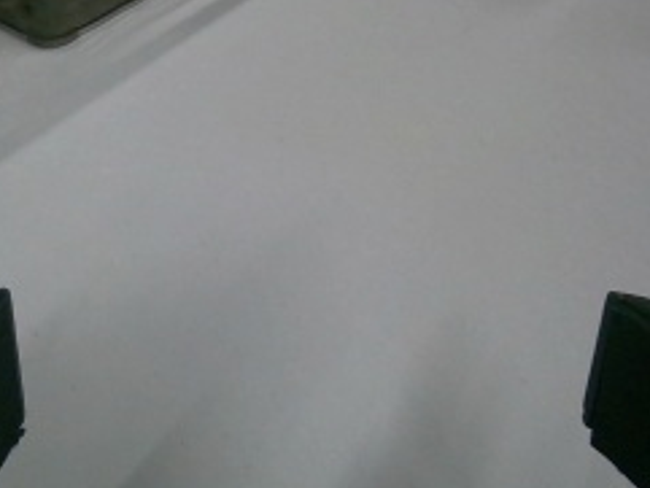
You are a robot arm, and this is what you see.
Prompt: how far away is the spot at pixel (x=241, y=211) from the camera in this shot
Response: 0.169 m

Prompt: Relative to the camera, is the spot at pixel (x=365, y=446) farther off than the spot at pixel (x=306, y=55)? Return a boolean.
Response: False

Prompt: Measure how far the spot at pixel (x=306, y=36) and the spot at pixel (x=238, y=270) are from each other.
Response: 0.120 m

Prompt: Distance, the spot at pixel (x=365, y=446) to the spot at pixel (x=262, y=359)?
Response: 0.031 m

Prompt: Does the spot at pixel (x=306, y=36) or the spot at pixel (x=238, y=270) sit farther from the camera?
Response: The spot at pixel (x=306, y=36)

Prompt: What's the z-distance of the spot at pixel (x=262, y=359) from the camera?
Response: 0.139 m

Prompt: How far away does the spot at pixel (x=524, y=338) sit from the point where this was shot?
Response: 0.158 m

